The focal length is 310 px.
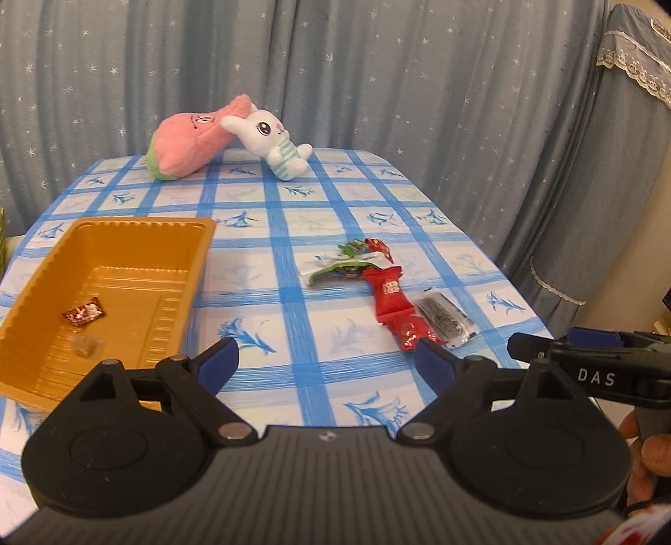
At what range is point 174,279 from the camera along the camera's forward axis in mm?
363

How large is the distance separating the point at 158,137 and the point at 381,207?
465mm

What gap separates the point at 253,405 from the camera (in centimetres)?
25.4

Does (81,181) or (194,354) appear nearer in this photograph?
(194,354)

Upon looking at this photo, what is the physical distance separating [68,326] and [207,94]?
2.459 ft

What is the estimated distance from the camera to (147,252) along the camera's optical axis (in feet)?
1.178

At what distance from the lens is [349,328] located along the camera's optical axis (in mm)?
342

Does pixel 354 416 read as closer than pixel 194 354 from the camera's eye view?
Yes

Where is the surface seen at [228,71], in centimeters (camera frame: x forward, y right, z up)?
(63.6, -24.1, 47.8)

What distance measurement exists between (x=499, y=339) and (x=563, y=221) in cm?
107.2

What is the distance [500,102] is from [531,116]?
0.142 meters

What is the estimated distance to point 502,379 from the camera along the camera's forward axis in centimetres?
7.9

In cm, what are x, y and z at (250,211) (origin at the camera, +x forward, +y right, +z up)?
(50.9, -12.7, 9.0)

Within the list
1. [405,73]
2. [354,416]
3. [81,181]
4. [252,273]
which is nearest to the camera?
[354,416]

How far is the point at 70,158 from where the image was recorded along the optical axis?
2.165 feet

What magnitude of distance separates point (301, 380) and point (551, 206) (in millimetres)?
1445

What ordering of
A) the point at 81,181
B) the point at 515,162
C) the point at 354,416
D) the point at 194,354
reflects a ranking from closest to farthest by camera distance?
the point at 354,416
the point at 194,354
the point at 81,181
the point at 515,162

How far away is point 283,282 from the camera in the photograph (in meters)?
0.390

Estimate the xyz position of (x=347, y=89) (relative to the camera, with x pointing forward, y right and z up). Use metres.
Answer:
(0.797, 0.059, 0.504)

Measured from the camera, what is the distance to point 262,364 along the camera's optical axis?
0.291 meters

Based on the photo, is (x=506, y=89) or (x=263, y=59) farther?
(x=506, y=89)

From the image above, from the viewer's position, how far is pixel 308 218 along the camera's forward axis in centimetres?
51.3

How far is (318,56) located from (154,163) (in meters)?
0.488
